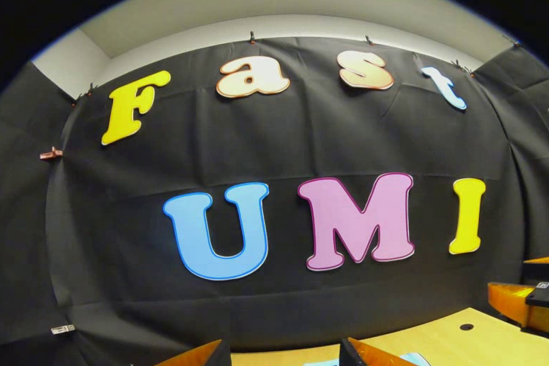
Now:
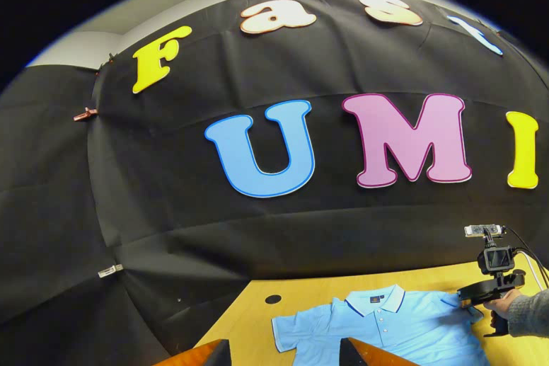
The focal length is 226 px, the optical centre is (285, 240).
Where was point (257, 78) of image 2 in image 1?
[222, 153]
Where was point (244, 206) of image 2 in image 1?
[197, 287]
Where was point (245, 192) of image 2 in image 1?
[199, 274]
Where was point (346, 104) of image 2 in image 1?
[301, 189]
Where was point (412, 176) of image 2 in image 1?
[358, 258]
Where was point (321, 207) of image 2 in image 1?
[271, 290]
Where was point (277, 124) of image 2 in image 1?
[235, 207]
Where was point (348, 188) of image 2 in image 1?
[298, 270]
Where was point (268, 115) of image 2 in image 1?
[227, 196]
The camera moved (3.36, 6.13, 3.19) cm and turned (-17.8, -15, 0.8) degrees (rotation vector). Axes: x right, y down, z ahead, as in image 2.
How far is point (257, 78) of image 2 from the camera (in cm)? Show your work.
In image 1: (222, 153)
Lens distortion: too large to triangulate
Depth ≈ 47.6 cm
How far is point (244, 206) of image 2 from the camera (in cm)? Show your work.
In image 1: (197, 287)
Lens distortion: too large to triangulate
Depth ≈ 67.5 cm
